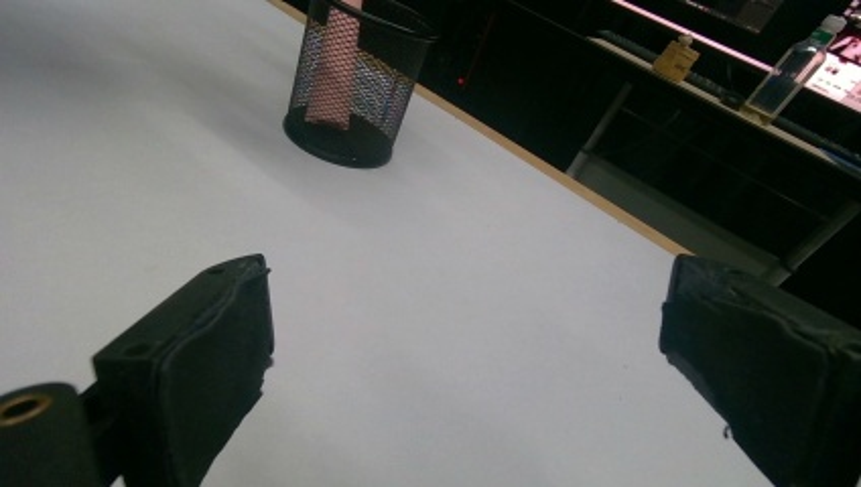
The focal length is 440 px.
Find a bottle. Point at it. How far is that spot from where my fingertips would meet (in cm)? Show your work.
Where the fingertips would meet: pixel (464, 268), depth: about 11.2 cm
Bottle: pixel (803, 59), depth: about 102.5 cm
Forward = object depth - fingertip depth = 102.5 - 11.2 = 91.3 cm
Right of the fingertips: about 86.4 cm
Down from the fingertips: about -43.5 cm
Distance = sqrt(forward^2 + right^2 + down^2) = sqrt(91.3^2 + 86.4^2 + (-43.5)^2) = 133.0 cm
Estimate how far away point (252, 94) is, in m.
0.344
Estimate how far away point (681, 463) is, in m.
0.208
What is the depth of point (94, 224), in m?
0.189
